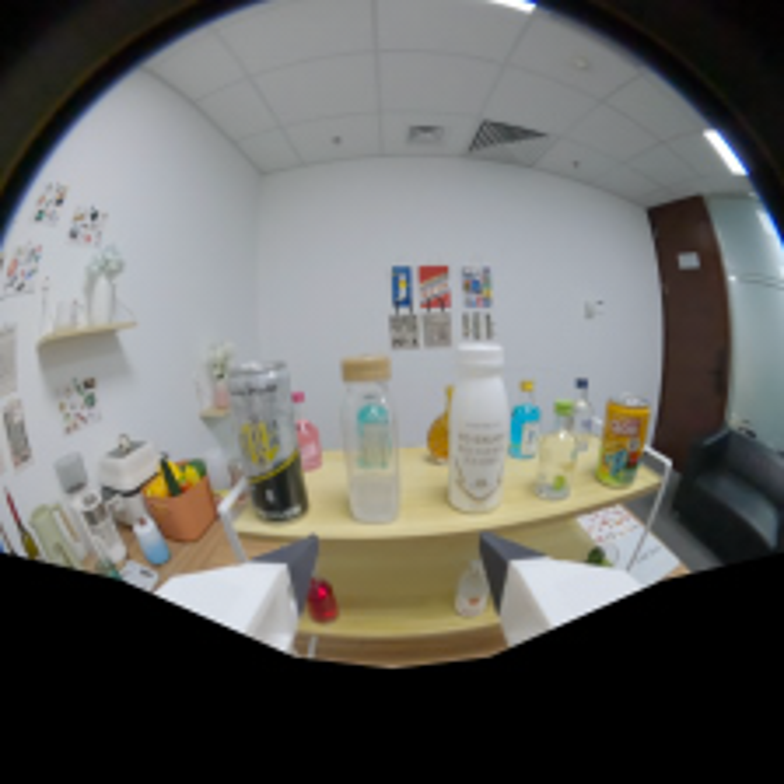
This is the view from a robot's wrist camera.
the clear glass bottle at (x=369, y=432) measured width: 4 cm
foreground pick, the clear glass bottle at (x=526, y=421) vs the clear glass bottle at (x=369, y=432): the clear glass bottle at (x=369, y=432)
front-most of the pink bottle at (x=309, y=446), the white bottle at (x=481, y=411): the white bottle
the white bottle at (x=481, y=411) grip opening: 4 cm
